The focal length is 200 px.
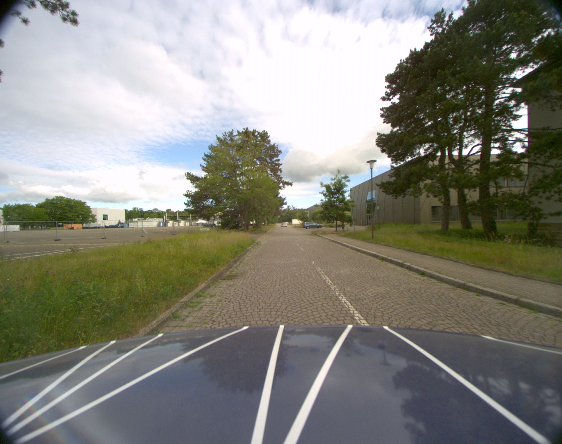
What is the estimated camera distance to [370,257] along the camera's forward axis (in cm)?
933

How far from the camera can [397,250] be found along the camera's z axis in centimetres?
998

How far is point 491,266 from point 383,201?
3390 centimetres

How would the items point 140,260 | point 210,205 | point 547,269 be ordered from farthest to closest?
point 210,205 → point 140,260 → point 547,269

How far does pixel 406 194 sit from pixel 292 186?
89.1 feet

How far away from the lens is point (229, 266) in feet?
25.4

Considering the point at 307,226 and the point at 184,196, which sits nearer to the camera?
the point at 184,196

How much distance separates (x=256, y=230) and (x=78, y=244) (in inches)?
865

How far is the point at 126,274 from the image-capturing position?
17.7 ft

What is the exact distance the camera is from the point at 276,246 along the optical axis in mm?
13665

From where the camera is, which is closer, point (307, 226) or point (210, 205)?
point (210, 205)

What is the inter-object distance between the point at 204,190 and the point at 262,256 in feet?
77.0

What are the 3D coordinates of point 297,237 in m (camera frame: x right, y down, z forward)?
(1.70, 1.60, 20.82)

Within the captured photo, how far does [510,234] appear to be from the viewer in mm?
15637

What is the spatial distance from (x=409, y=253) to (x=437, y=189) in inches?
239

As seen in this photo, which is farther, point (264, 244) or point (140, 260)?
point (264, 244)

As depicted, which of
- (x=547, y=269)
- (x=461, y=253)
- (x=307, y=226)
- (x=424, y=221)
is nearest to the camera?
(x=547, y=269)

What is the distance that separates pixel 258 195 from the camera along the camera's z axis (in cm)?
2537

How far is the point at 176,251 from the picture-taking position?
9.30 metres

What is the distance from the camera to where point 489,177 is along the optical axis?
1095cm

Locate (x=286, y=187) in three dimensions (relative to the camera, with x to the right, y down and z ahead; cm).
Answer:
(120, -705, 4215)

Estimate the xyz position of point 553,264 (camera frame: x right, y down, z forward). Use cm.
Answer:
(689, 106, 505)

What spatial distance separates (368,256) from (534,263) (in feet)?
16.2
